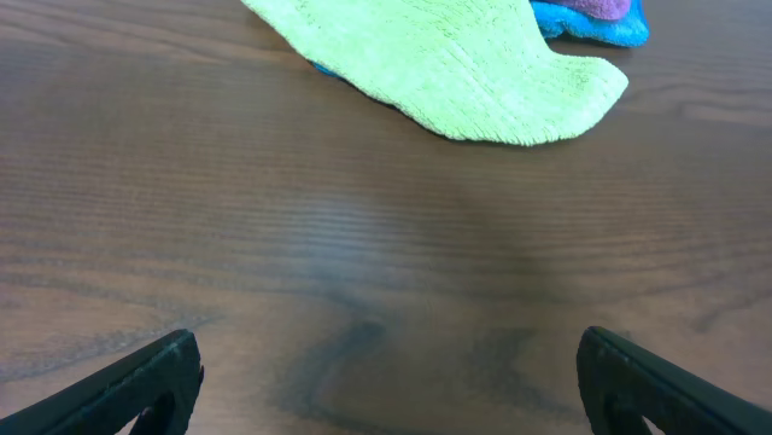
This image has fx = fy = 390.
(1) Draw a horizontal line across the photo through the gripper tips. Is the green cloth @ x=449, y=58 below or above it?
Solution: Above
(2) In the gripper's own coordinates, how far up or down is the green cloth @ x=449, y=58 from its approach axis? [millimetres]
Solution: 58 millimetres up
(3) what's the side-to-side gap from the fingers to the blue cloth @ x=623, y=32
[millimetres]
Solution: 213 millimetres right
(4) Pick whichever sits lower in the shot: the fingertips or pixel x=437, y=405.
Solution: Pixel x=437, y=405
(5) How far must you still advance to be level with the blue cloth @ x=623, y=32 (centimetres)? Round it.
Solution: ~31 centimetres
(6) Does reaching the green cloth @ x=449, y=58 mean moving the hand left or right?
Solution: Right
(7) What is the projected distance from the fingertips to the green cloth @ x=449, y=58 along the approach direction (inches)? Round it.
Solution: ~8 inches
